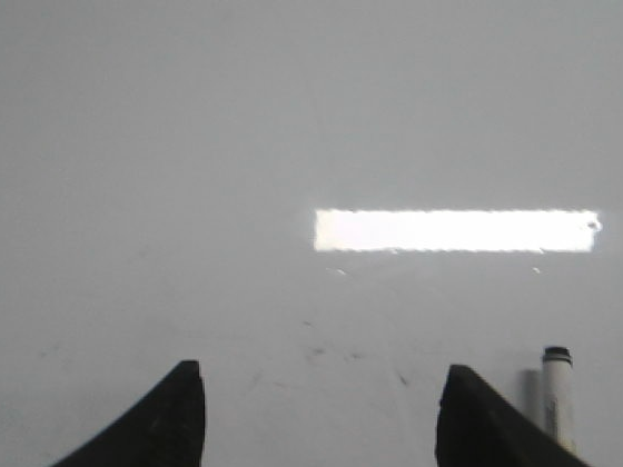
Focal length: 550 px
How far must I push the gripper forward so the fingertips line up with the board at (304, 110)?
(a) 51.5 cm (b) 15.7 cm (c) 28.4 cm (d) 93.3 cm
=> c
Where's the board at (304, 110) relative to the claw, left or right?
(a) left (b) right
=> a
